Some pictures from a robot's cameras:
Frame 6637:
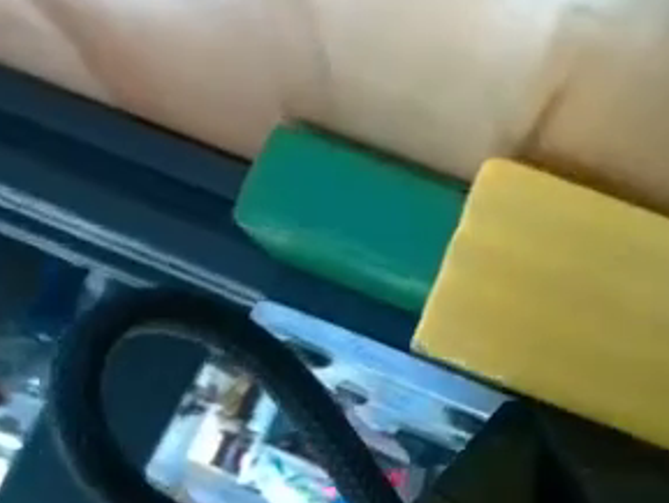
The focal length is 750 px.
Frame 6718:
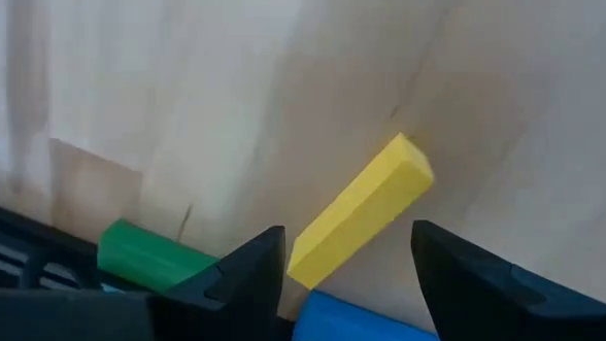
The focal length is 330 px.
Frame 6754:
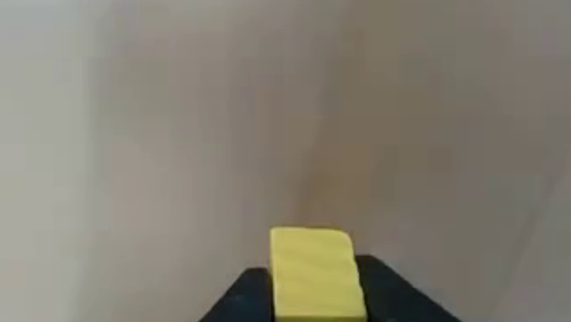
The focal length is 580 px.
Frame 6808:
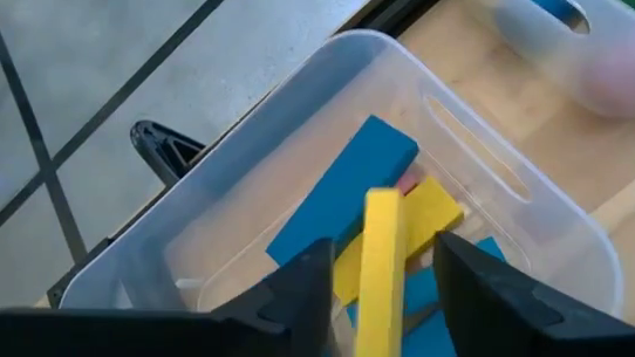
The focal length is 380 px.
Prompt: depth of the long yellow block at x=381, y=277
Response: 5.8 inches

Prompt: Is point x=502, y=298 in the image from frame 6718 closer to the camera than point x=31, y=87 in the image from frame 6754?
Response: Yes

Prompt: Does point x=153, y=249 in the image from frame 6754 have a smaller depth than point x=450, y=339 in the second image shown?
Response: No

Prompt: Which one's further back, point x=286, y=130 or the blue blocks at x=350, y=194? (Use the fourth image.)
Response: Point x=286, y=130

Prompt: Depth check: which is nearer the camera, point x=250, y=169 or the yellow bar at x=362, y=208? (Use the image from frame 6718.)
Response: The yellow bar at x=362, y=208

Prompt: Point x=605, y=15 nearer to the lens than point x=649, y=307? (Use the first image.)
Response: Yes

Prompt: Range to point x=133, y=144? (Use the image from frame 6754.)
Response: 4.8 inches

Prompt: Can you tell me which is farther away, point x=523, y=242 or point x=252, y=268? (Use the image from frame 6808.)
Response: Point x=252, y=268

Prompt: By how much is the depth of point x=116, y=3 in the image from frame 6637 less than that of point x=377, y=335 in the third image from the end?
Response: 2.6 inches

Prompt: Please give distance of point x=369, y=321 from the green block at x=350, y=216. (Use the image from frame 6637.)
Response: 0.9 inches

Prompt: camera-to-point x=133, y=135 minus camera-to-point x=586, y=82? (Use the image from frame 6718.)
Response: 1.5 inches

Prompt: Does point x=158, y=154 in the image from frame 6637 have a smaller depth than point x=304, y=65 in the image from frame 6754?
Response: No

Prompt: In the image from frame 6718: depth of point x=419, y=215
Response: 5.9 inches

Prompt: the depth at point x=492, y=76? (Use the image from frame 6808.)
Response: 8.2 inches

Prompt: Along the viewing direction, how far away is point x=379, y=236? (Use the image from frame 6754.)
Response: 5.0 inches

